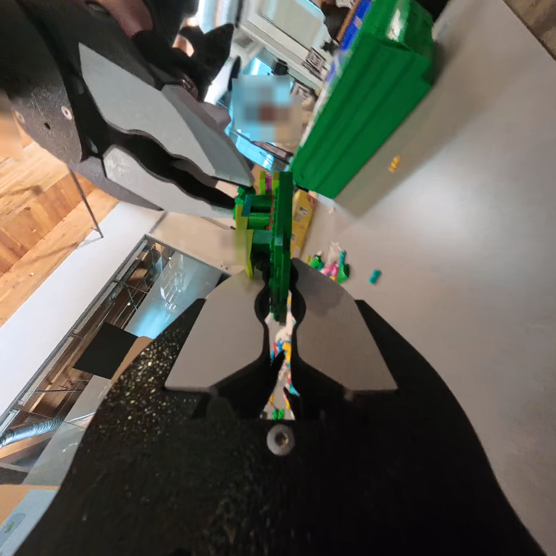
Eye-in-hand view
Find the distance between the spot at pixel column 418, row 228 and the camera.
23.9 centimetres

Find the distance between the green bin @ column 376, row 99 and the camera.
37.2 centimetres

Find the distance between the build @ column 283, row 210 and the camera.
10.0 centimetres

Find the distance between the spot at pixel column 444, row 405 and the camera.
6.0 centimetres

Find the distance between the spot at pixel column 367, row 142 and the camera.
43.4 centimetres

